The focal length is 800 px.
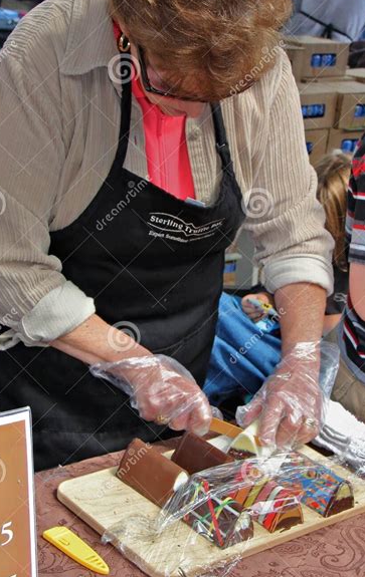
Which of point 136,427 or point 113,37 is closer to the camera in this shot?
point 113,37

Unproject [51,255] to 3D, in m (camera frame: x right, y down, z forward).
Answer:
(-0.25, -0.06, 1.54)

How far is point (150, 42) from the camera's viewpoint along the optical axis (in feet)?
4.16

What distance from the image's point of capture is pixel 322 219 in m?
1.81

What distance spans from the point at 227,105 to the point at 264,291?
1.34 m

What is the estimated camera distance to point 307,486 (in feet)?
4.81

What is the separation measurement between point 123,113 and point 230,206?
1.01ft

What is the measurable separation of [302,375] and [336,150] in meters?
1.73

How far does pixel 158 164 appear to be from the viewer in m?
1.57

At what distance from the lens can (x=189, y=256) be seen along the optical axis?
1.69 metres

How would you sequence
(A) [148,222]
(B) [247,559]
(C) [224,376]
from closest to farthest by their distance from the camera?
(B) [247,559], (A) [148,222], (C) [224,376]

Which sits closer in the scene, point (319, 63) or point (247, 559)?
point (247, 559)

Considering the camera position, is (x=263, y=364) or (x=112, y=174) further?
(x=263, y=364)

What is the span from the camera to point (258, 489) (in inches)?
55.4

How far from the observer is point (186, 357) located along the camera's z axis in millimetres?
1790

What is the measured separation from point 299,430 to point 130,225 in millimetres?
519

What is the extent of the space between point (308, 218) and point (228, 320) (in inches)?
30.6

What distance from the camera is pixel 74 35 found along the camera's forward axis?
144 cm

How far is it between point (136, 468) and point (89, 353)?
0.23m

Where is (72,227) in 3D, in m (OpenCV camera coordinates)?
(-0.21, -0.12, 1.54)

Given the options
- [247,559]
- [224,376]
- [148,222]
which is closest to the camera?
[247,559]

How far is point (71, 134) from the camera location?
4.83 feet

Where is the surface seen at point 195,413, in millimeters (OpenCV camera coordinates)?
(24, 235, 1500)
